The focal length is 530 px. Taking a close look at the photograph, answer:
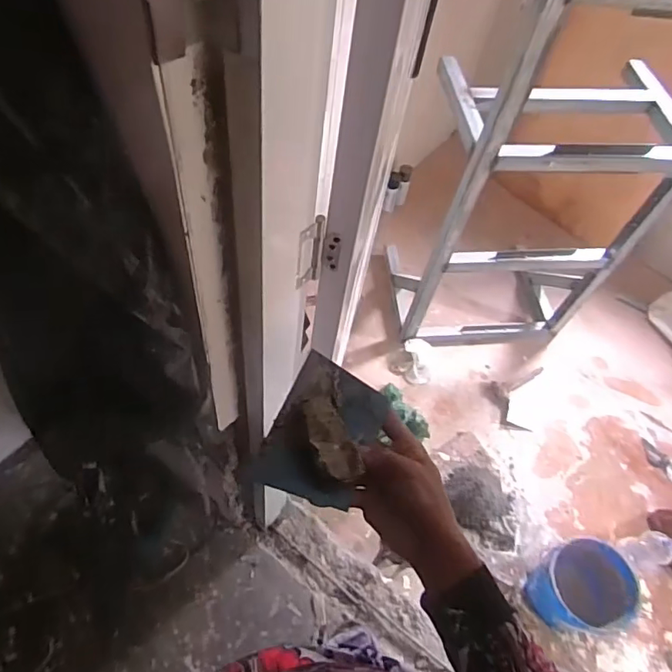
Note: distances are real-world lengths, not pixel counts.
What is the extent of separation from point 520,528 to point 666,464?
28.06 inches

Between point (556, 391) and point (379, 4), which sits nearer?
point (379, 4)

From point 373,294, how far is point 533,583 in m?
1.186

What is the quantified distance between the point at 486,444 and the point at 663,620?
0.805m

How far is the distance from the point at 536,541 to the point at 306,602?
2.933 ft

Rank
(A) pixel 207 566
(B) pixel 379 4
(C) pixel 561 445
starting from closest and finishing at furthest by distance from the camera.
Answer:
(B) pixel 379 4 → (A) pixel 207 566 → (C) pixel 561 445

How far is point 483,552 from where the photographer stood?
1.776m

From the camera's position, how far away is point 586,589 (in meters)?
1.603

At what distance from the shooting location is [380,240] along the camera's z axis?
2512 mm

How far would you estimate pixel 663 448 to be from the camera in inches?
84.02

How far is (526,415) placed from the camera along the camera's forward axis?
206.1 cm

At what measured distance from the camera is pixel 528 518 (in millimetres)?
1859

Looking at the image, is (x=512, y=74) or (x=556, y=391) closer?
(x=512, y=74)

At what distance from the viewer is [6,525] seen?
136.4 centimetres

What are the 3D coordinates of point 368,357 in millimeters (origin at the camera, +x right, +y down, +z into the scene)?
(130, 85, 2110)

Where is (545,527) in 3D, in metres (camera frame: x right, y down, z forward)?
(0.728, 0.667, 1.844)

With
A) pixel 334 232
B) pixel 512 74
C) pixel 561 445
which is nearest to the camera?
pixel 334 232

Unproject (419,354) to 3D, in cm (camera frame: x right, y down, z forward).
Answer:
(33.1, 7.2, 209.7)

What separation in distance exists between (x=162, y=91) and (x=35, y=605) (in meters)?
1.373

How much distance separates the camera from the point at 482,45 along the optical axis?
2476 millimetres

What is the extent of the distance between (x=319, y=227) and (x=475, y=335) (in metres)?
1.717

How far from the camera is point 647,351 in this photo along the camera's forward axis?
2.429 metres

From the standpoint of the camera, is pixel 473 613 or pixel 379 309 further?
pixel 379 309
